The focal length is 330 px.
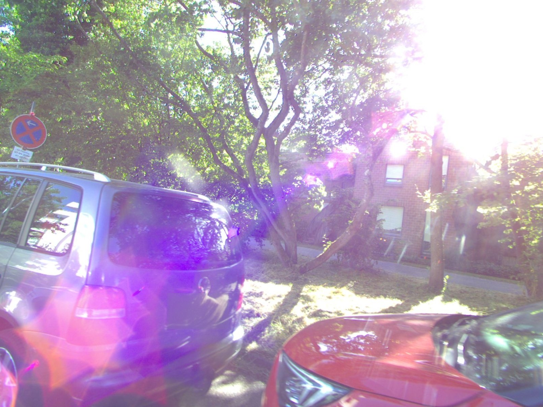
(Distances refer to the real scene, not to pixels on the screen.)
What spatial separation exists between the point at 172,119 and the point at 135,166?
133 cm

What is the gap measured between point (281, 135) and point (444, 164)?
492 cm

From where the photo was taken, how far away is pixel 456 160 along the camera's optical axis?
17.4 m

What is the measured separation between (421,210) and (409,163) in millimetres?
2527

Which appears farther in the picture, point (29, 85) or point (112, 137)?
point (112, 137)

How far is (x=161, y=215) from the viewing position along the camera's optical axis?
2.22 m

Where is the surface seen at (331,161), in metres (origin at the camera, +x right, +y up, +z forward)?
(4.00, 2.73, 22.81)

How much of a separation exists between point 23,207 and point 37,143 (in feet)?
16.5

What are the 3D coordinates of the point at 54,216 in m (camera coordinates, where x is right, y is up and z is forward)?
(-1.38, -0.08, 2.09)

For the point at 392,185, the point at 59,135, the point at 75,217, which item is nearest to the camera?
the point at 75,217

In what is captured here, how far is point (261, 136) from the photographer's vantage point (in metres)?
7.51

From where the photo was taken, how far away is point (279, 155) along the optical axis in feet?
24.2

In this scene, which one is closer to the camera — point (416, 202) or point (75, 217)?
point (75, 217)

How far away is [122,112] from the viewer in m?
8.54

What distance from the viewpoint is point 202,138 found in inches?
299

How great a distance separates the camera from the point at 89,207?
1.99 metres

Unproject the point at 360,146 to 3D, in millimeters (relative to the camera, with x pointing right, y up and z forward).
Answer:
(2492, 1531, 9466)

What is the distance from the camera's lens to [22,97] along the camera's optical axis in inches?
240

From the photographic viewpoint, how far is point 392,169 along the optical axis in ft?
62.4

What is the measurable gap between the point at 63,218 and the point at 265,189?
7442 mm

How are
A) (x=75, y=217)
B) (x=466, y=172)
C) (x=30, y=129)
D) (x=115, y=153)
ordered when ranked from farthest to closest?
1. (x=466, y=172)
2. (x=115, y=153)
3. (x=30, y=129)
4. (x=75, y=217)

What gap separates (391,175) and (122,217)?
18.8m
